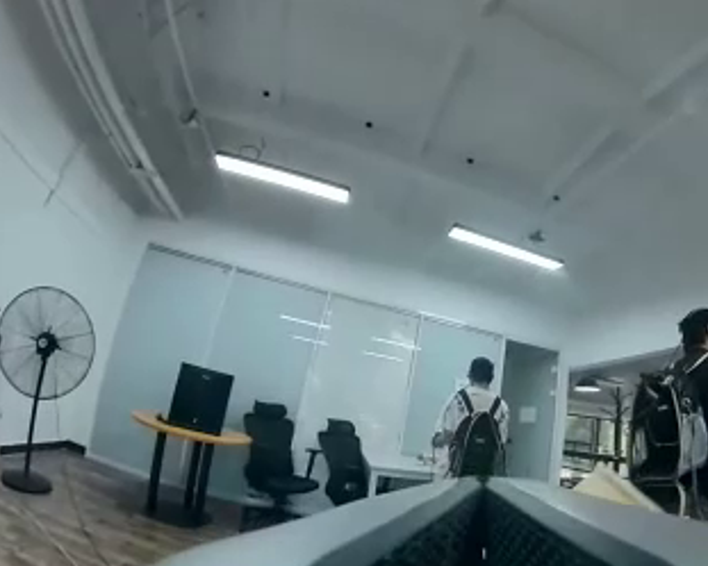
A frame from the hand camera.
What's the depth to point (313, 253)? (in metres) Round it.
4.65
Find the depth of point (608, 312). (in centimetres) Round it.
395
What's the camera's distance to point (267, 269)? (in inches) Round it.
177
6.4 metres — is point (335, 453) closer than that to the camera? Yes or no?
yes
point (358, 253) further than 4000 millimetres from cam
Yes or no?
yes
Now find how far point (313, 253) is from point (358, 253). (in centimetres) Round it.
59
